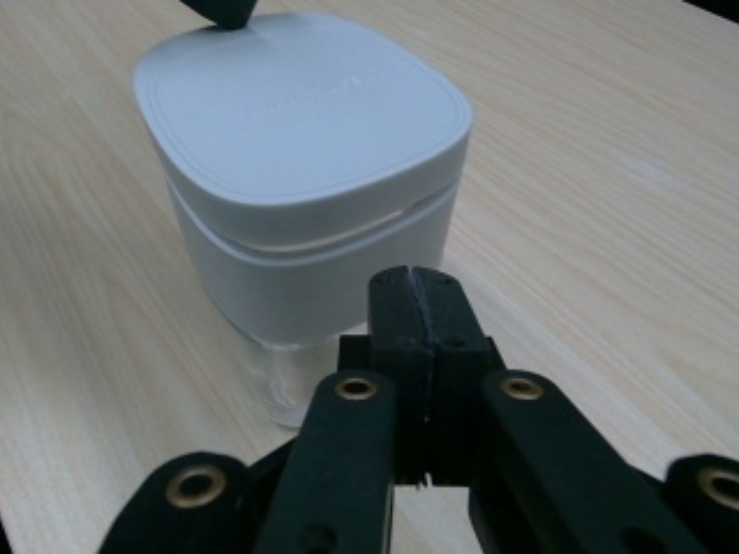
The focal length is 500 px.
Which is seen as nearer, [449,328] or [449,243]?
[449,328]

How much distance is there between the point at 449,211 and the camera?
125mm

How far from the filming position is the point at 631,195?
28.7 cm

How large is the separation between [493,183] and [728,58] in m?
0.267

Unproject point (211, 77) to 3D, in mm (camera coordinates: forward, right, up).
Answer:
(132, -42, 53)

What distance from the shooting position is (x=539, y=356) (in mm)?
219

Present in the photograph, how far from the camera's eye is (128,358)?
206 mm

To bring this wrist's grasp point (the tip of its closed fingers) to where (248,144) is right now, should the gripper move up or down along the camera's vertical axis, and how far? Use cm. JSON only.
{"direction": "up", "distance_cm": 3.7}

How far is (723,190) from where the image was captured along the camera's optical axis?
11.63 inches

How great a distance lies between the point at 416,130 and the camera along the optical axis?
0.120m

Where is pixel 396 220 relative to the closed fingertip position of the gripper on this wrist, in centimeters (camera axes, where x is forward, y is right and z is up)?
(0.4, -0.2, 2.0)

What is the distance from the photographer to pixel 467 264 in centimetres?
24.7

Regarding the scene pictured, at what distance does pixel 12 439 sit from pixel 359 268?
156 mm

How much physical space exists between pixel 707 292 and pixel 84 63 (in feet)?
1.310

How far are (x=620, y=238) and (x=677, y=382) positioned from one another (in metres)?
0.082

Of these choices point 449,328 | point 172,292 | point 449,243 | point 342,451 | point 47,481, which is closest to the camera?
point 342,451

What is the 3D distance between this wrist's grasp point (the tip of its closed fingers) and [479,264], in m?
0.144

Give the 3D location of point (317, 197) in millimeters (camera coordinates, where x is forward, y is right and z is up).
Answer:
(105, -11, 17)

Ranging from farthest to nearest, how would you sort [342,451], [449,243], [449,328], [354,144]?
1. [449,243]
2. [354,144]
3. [449,328]
4. [342,451]

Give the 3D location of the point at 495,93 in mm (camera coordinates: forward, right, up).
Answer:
(343, 86, 126)

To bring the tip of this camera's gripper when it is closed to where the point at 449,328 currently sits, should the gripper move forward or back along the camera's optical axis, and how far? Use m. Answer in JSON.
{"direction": "back", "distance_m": 0.032}

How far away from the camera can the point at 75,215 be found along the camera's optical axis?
251 millimetres

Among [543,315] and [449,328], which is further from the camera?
[543,315]

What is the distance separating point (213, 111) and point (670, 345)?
0.215 m

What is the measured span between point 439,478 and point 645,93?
1.213 feet

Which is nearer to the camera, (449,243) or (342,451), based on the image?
(342,451)

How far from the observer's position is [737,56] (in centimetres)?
39.8
